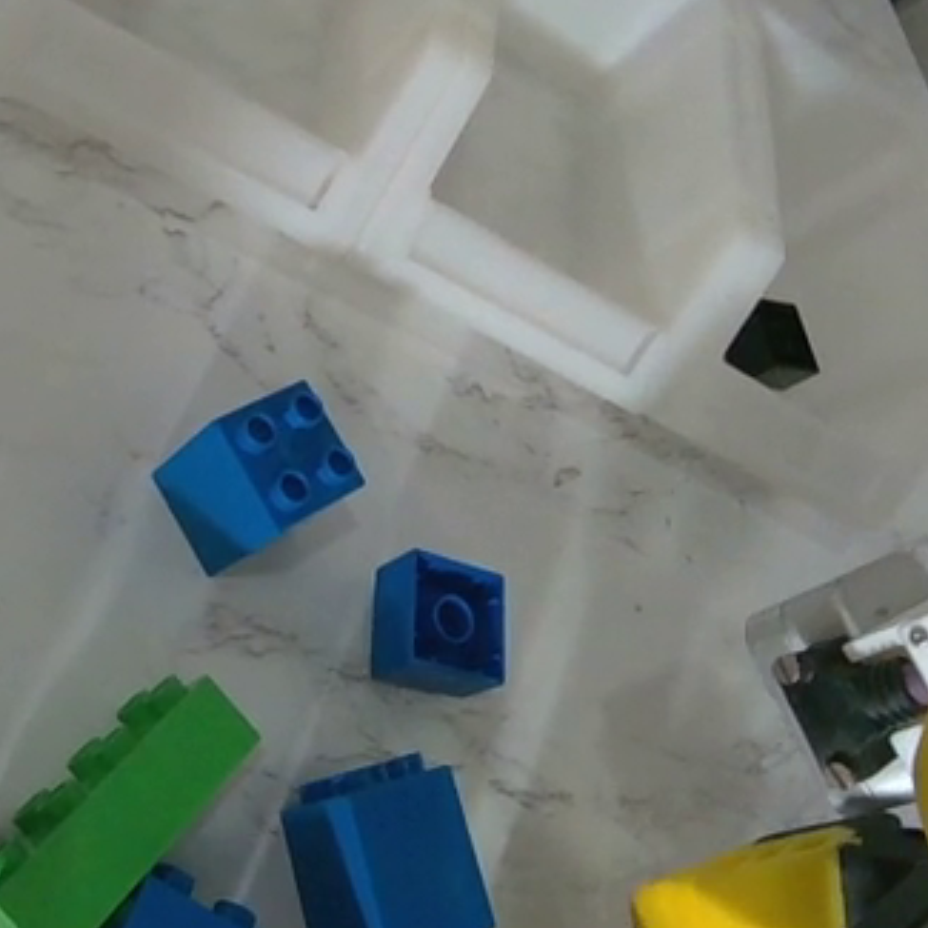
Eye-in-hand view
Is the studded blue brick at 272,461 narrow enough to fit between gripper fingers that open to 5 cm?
yes
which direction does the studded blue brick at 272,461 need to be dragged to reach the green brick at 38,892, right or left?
left
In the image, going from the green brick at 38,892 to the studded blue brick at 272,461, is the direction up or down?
up
